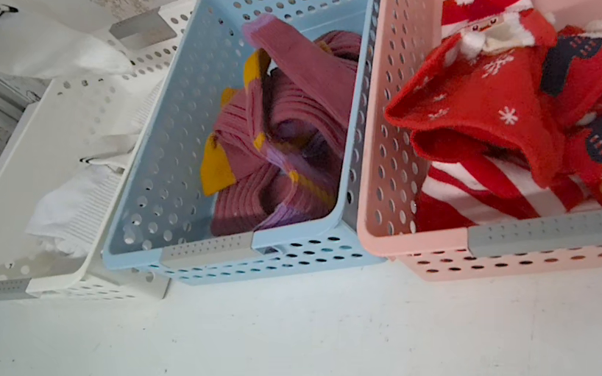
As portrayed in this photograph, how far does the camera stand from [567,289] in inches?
10.93

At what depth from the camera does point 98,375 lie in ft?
1.56

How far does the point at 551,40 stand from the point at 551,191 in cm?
8.3

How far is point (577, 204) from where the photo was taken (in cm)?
27.3

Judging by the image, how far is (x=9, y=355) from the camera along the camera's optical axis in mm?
565

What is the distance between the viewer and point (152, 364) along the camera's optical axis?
446 millimetres

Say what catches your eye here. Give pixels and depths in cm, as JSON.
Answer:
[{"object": "pink basket", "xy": [558, 234], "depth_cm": 21.5}]

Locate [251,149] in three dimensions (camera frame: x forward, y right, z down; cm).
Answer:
(46.1, -4.0, -3.4)

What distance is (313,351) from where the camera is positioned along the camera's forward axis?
14.18 inches

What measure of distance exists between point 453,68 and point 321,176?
133 millimetres

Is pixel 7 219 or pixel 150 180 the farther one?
pixel 7 219

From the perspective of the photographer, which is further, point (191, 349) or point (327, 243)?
point (191, 349)

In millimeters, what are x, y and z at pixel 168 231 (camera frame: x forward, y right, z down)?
(450, -106, 33)

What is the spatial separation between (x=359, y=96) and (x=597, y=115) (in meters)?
0.15

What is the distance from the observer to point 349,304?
1.179 ft

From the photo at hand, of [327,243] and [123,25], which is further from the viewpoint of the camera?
[123,25]

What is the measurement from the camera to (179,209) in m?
0.46

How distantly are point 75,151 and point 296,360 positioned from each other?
0.41 m
